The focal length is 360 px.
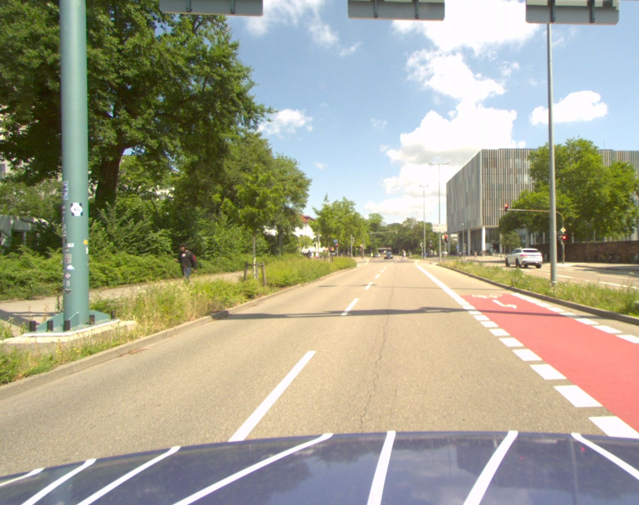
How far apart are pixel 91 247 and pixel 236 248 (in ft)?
38.2

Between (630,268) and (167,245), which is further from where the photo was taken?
(630,268)

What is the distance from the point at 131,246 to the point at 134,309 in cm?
989

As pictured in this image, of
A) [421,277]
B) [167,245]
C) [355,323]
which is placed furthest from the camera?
[421,277]

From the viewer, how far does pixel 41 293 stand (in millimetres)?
12312

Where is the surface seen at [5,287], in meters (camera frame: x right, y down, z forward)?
(-8.64, 1.00, 12.30)

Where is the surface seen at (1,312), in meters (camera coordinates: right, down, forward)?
(-7.81, 1.53, 11.00)

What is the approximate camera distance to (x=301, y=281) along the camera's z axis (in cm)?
1705

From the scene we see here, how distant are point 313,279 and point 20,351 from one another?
1297cm

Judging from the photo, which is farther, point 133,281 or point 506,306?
point 133,281

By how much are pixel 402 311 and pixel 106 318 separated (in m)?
6.52

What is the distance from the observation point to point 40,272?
535 inches

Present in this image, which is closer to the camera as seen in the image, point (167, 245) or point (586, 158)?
point (167, 245)

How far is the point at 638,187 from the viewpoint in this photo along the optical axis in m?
34.8

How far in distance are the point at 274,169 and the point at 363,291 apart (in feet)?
74.1

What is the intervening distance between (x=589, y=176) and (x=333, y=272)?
33504 mm

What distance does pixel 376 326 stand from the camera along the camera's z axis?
7856mm

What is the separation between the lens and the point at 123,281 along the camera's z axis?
16079mm

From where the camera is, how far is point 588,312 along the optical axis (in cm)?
699

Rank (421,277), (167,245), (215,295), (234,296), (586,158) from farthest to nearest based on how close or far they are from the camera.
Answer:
(586,158) → (421,277) → (167,245) → (234,296) → (215,295)

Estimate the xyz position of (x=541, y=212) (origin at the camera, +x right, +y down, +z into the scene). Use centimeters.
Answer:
(2604, -469, 3786)

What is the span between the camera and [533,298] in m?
9.48

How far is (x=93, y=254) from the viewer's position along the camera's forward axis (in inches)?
624
